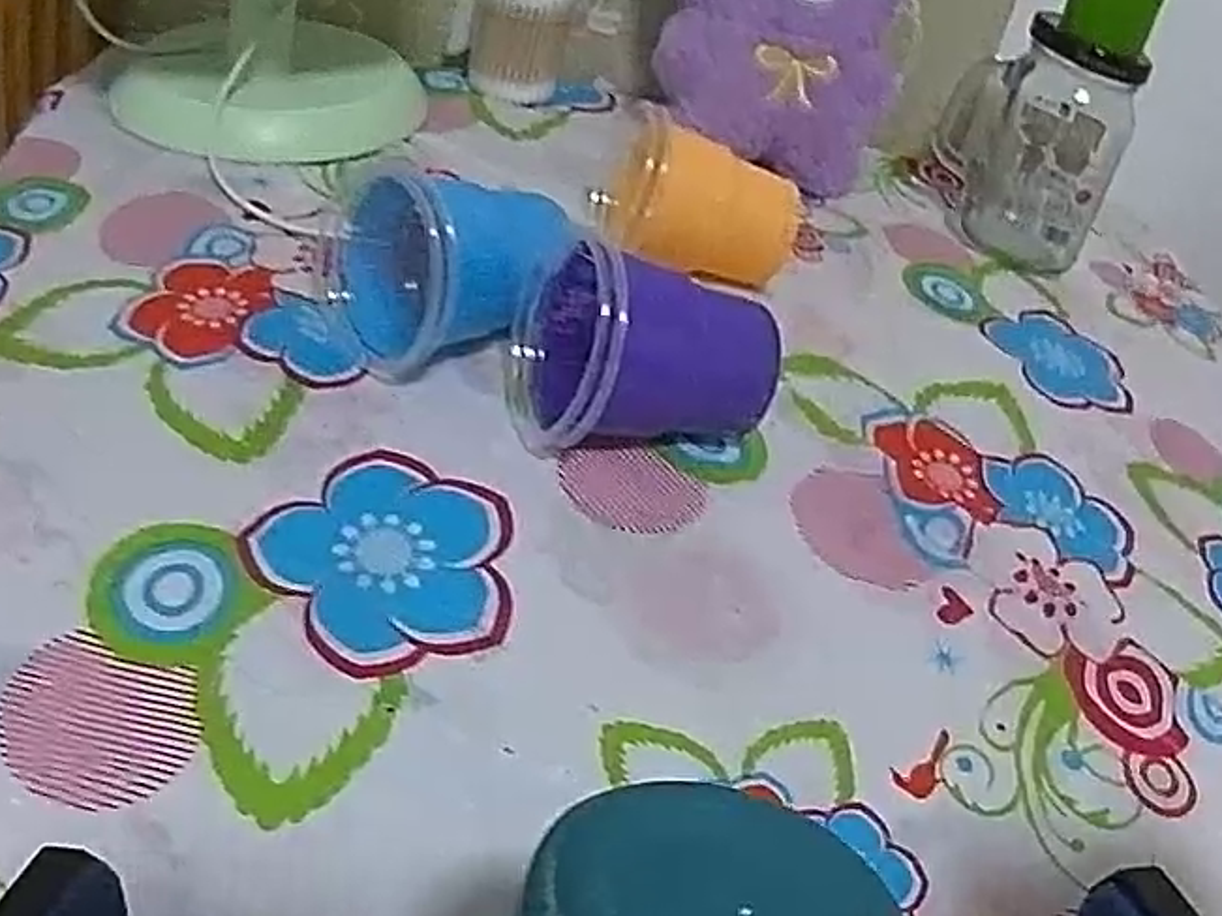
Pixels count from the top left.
If the wrist rolled 180 degrees so the camera is upside down, would the purple cup at pixel (627, 350) show up to the left or right of the blue cup at pixel (440, 265)?
left

Consider two statements: the blue cup at pixel (440, 265) is to the right of the orange cup at pixel (678, 198), and the blue cup at pixel (440, 265) is to the left of the orange cup at pixel (678, 198). Which statement holds, the first claim or the second claim?
the second claim

Which vertical edge of the picture, left or right, is furthest from the floral cloth at pixel (1033, 605)?
left

If I pad the canvas so the floral cloth at pixel (1033, 605) ends up centred, which side needs the extra padding, right or left?
right

